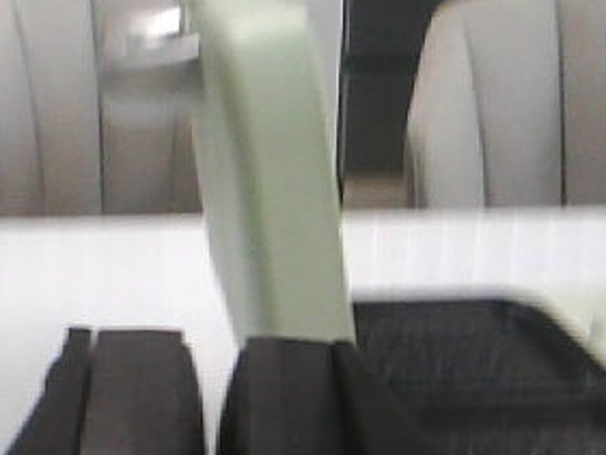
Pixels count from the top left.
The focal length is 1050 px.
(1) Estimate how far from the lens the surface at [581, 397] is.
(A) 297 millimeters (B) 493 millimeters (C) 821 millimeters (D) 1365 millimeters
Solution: B
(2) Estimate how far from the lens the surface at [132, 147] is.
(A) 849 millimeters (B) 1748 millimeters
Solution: B
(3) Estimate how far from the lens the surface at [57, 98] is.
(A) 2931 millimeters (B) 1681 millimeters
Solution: B
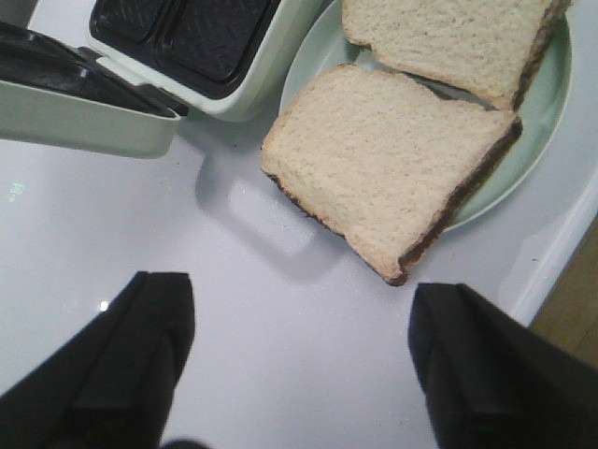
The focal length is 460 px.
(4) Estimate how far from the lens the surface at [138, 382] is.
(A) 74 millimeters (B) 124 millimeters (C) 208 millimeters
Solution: A
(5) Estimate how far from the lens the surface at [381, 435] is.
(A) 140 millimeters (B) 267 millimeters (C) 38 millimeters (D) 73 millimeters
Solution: B
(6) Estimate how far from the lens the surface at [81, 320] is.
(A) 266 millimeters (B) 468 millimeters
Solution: B
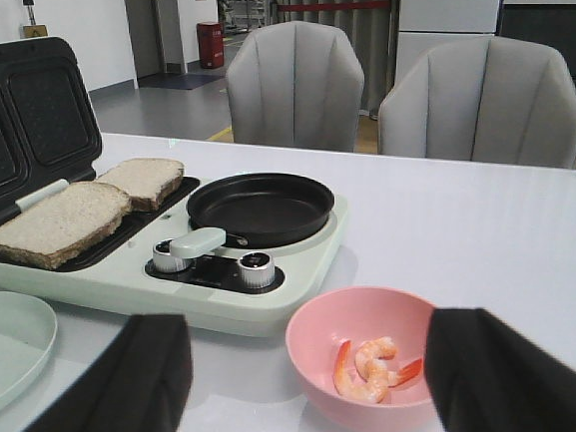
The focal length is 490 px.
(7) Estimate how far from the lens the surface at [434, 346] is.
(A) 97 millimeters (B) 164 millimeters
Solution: A
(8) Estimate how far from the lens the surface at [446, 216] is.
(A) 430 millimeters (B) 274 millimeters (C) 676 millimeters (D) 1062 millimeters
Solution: C
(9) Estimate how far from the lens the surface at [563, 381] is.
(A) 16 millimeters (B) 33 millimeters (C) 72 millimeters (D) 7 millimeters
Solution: C
